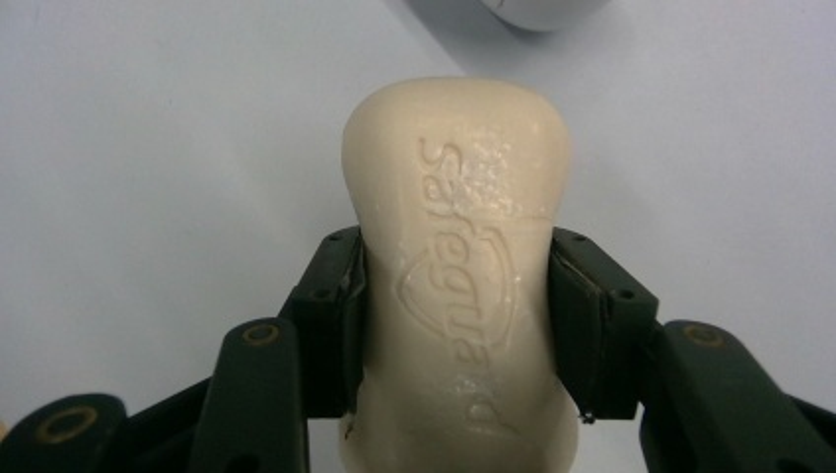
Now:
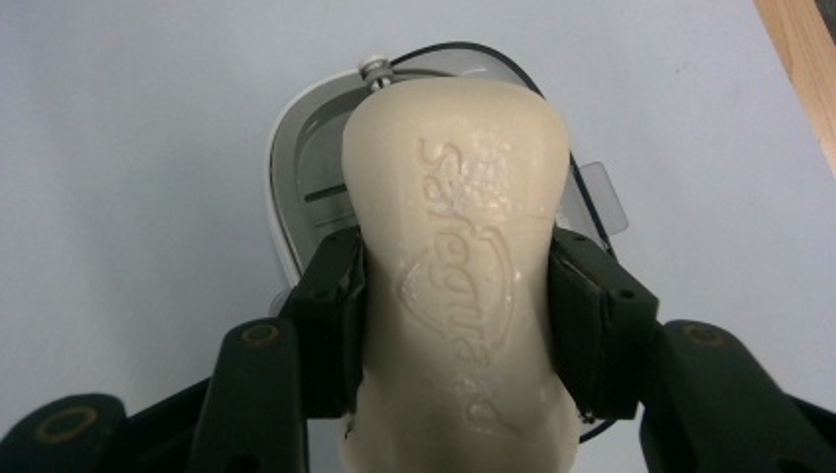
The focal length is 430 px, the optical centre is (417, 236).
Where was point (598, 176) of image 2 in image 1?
out of view
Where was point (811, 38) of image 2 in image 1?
out of view
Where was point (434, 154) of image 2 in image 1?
moved
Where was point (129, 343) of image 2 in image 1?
[295, 48]
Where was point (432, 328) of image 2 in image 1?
moved
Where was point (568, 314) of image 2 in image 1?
on the gripper
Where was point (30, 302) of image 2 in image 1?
[218, 35]
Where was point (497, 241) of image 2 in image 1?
moved
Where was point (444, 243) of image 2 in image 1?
moved
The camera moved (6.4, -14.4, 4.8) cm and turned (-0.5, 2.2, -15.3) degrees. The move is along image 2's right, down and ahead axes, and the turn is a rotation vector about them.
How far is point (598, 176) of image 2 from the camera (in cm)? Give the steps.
In image 1: out of view, so can't triangulate
Depth ≈ 18.5 cm
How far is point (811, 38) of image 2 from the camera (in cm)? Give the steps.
In image 1: out of view, so can't triangulate
Depth ≈ 24.9 cm
